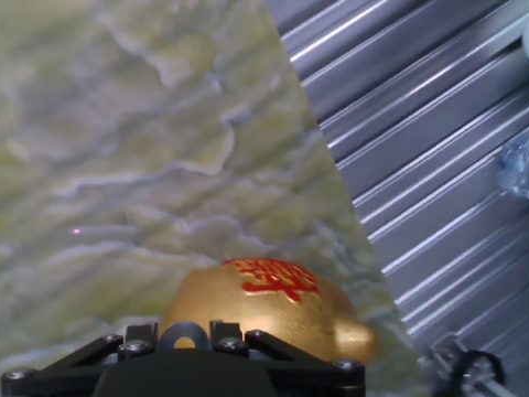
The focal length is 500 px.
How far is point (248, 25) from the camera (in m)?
0.36
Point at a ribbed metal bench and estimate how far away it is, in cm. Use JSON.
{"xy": [432, 143], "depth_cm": 43.8}
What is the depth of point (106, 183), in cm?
36.4
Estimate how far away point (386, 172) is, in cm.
43.2
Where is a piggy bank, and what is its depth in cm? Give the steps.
Position in the image: (267, 309)
Endpoints: (179, 290), (356, 319)
Size in the image = √((356 - 179)² + (319 - 290)²) = 179 px
Actual size ≈ 12.3 cm
Distance = focal length × actual size / size in the image = 500 × 12.3 / 179 = 34.4 cm
